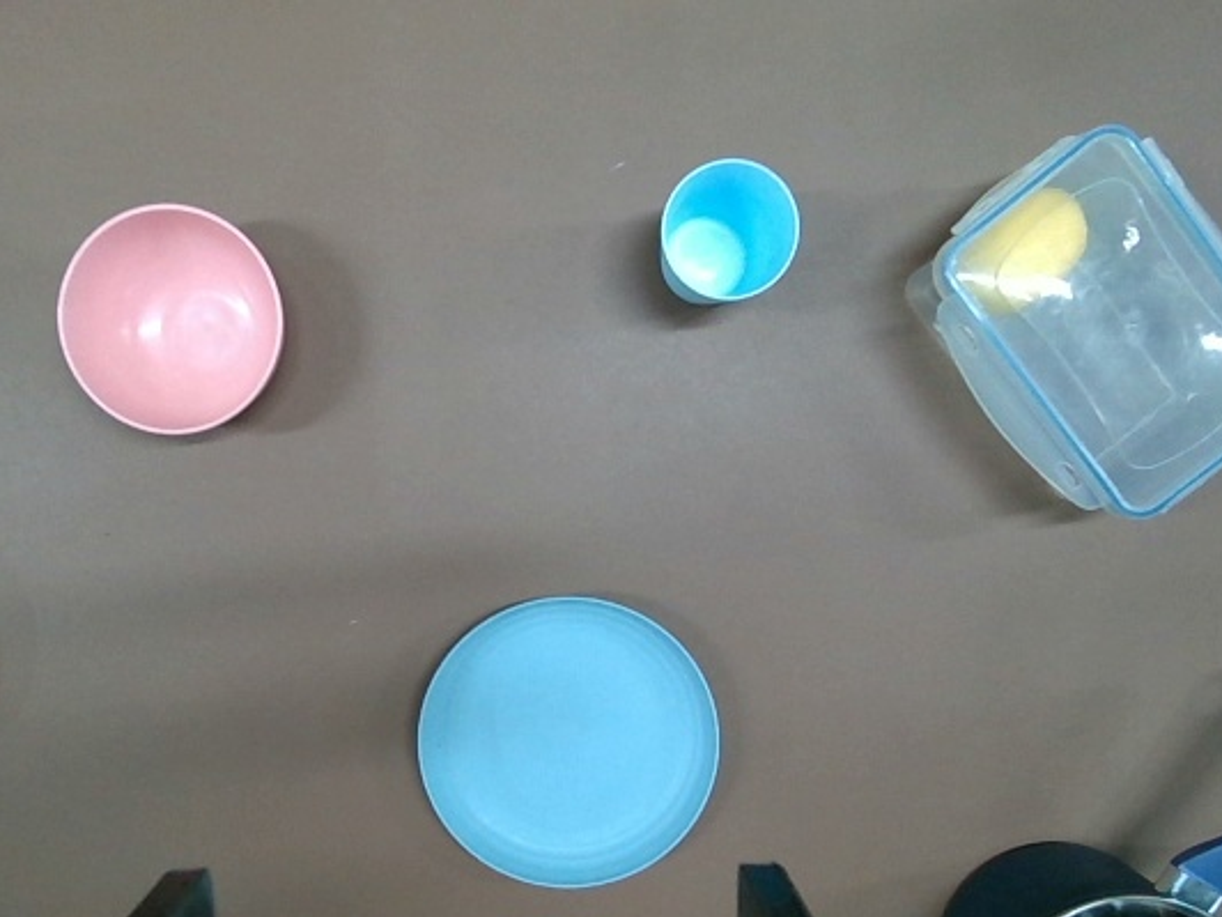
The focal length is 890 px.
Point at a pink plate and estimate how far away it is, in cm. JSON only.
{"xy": [168, 299], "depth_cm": 56.4}
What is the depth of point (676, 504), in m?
0.595
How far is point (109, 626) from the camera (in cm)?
61.0
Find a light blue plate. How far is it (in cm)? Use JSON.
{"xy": [566, 713], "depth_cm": 61.0}
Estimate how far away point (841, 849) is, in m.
0.621
